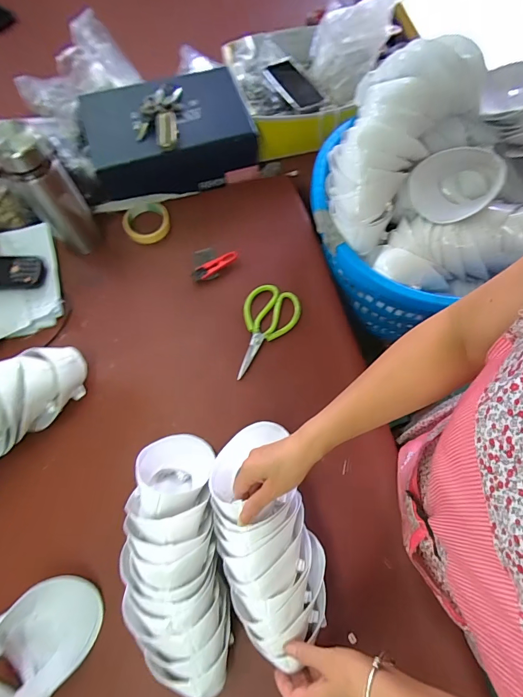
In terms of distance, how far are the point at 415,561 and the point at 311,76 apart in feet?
3.08

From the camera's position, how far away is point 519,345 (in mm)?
257

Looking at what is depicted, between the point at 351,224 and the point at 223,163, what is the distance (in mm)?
334

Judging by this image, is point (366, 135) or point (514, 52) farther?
point (514, 52)

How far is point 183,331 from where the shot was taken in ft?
2.34

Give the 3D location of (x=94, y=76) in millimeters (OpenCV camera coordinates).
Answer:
(-352, -571, 872)

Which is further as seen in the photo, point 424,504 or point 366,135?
point 366,135

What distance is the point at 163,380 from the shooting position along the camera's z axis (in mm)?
667

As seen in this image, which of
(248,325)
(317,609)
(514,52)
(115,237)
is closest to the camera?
(317,609)

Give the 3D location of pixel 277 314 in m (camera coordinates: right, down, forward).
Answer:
(0.031, -0.060, 0.695)

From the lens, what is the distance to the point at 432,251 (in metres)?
0.63

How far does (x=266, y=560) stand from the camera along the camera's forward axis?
0.46m

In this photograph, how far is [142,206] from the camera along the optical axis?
82.3 cm

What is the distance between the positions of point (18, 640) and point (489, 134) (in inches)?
43.51

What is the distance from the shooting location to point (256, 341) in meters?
0.69

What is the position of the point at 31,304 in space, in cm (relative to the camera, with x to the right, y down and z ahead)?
(-42.2, -7.6, 72.4)

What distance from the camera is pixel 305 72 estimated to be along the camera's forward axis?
0.86m

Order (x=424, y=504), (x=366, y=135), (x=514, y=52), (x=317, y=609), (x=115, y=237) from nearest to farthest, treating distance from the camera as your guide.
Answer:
(x=424, y=504) < (x=317, y=609) < (x=366, y=135) < (x=115, y=237) < (x=514, y=52)

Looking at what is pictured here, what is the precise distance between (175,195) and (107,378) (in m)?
0.42

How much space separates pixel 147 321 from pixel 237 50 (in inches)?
25.48

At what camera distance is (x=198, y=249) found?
2.561 ft

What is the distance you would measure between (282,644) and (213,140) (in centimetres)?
83.7

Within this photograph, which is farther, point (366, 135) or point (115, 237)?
point (115, 237)
